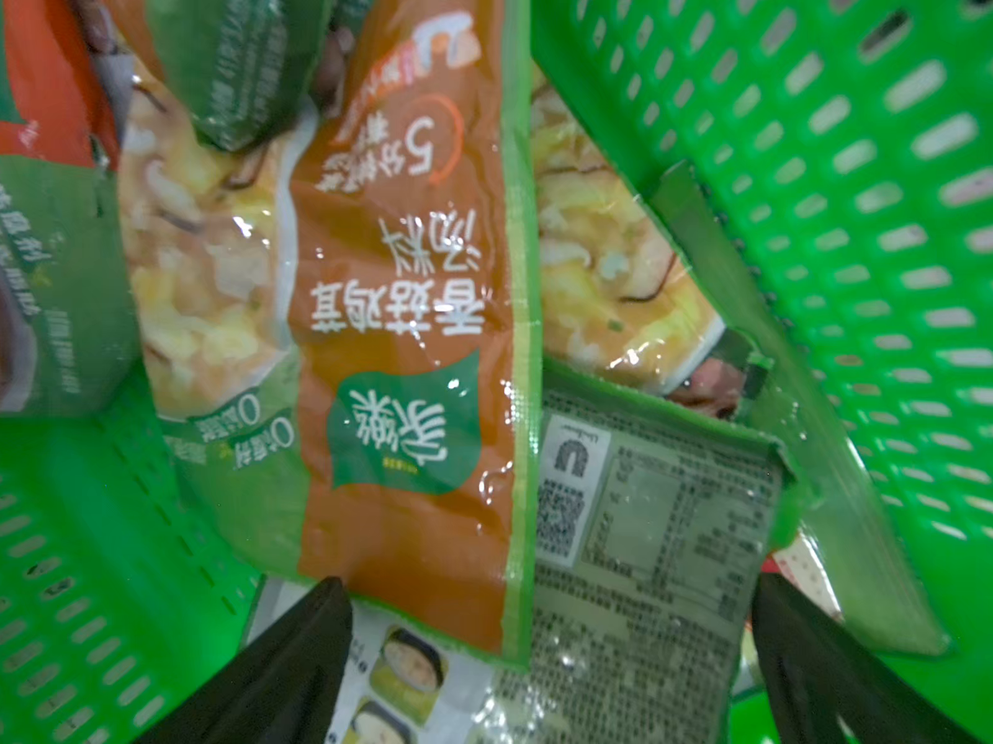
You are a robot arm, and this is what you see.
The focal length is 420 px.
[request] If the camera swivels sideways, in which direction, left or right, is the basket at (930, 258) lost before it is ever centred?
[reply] Left
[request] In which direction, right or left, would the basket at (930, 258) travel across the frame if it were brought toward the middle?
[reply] Left
